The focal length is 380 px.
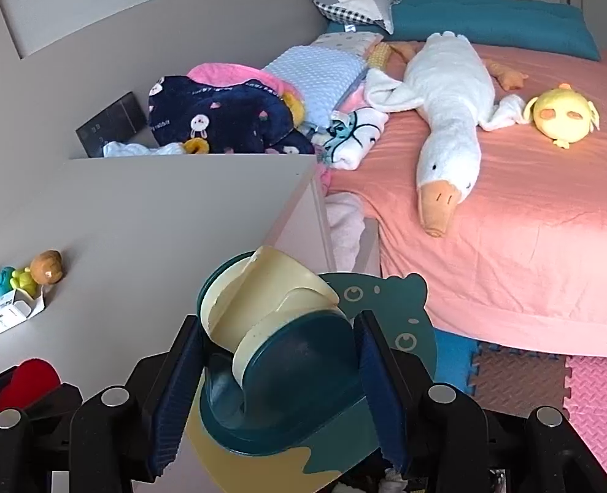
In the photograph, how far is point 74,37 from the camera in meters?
0.54

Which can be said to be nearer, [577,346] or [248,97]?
[248,97]

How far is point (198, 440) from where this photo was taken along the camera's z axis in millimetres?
111

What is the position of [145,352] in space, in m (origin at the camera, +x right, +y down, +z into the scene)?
(-0.118, 0.081, 0.258)

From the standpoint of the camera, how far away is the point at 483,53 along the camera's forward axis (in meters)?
1.33

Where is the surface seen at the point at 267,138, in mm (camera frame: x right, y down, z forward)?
(-60, -186, 630)

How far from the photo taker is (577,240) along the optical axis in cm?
63.7

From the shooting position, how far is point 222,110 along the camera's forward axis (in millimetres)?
629

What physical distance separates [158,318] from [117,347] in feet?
0.14

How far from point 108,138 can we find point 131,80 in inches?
5.77

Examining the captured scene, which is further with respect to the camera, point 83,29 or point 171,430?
point 83,29

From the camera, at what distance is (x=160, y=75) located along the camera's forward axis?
30.50 inches

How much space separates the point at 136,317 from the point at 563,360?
3.526 feet

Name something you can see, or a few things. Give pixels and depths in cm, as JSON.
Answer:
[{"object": "teal toy", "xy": [279, 369], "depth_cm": 9.8}]

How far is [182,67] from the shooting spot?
84.0 centimetres

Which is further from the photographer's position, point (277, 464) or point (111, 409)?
point (277, 464)

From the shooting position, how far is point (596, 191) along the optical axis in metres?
0.67

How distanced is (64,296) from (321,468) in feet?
1.06
